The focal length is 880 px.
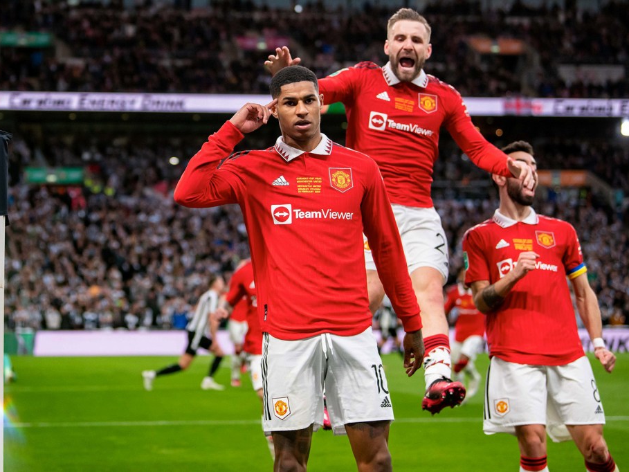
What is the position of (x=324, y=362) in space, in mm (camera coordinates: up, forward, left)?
(-658, 4601, -50)

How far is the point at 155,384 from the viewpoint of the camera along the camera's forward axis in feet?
61.6

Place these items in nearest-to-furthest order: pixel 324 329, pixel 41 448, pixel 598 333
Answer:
1. pixel 324 329
2. pixel 598 333
3. pixel 41 448

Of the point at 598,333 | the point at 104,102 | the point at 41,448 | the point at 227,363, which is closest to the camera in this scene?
the point at 598,333

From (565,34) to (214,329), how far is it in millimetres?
29191

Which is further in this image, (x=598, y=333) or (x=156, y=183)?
(x=156, y=183)

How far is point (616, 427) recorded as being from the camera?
12384mm

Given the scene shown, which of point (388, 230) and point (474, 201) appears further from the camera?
point (474, 201)

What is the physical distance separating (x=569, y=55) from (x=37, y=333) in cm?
2529

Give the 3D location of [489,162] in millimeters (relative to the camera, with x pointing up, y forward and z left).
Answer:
(502, 6019, -1194)

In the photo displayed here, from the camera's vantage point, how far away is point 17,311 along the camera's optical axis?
27.1m

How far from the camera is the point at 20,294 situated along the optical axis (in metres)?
27.9

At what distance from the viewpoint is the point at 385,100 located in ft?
20.7

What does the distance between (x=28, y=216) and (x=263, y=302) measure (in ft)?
98.2

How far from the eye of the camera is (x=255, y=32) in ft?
128

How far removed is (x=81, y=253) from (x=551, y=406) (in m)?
27.1

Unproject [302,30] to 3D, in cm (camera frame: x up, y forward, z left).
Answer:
(915, 3925, 52)

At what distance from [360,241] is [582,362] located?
2435mm

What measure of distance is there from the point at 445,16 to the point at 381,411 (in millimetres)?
38075

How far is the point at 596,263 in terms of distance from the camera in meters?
32.3

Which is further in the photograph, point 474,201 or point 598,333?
point 474,201

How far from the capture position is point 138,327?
89.6 ft

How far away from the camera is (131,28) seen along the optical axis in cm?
3818
